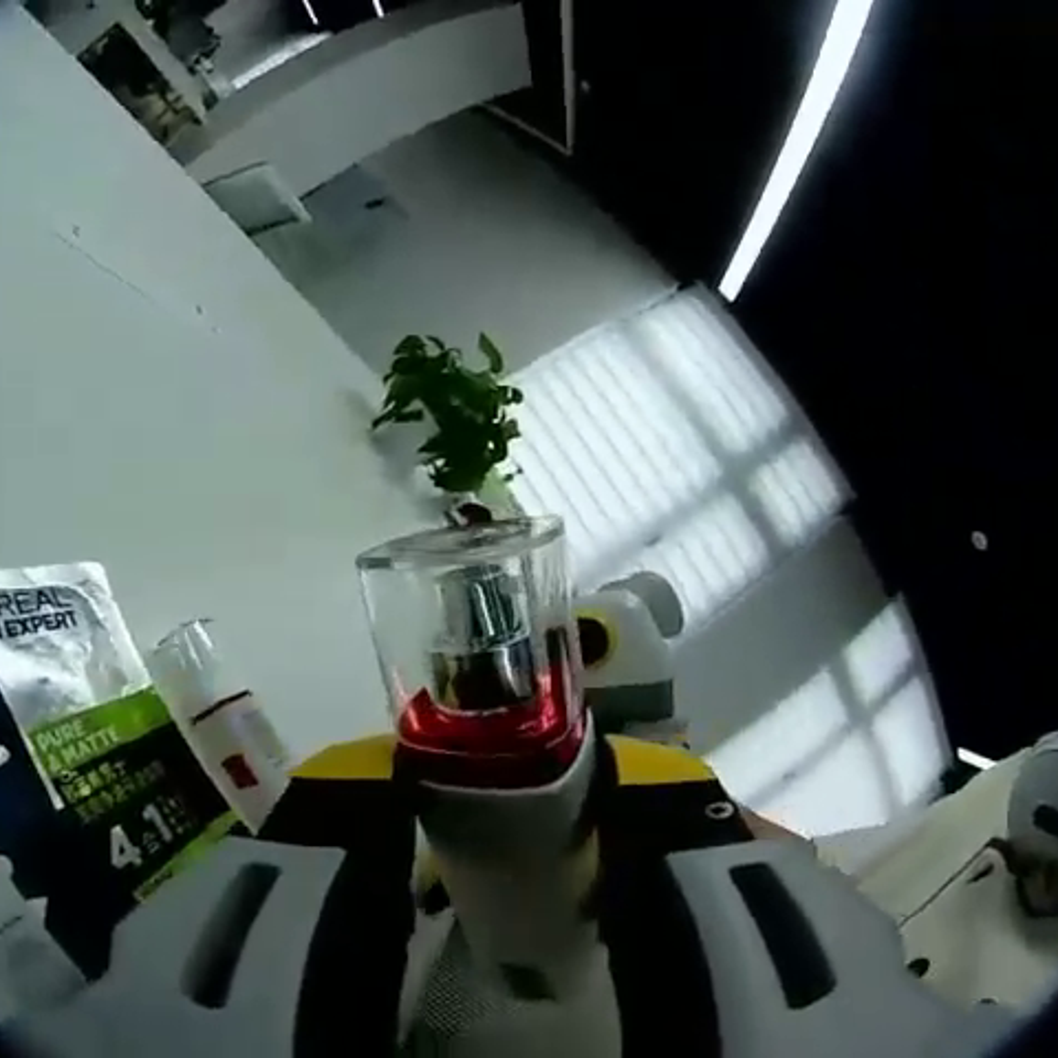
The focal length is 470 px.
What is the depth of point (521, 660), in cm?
8.3
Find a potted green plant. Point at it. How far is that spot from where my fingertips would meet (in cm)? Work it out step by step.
Where the fingertips would meet: at (497, 707), depth ≈ 12.4 cm
Potted green plant: at (463, 402), depth ≈ 94.0 cm
Ahead = object depth - fingertip depth = 94.0 - 12.4 = 81.6 cm
Right of the fingertips ≈ -8.5 cm
Down from the fingertips ≈ -31.0 cm
Distance = sqrt(ahead^2 + right^2 + down^2) = sqrt(81.6^2 + (-8.5)^2 + (-31.0)^2) = 87.7 cm
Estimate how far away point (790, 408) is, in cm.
248.4
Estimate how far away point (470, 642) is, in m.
0.08
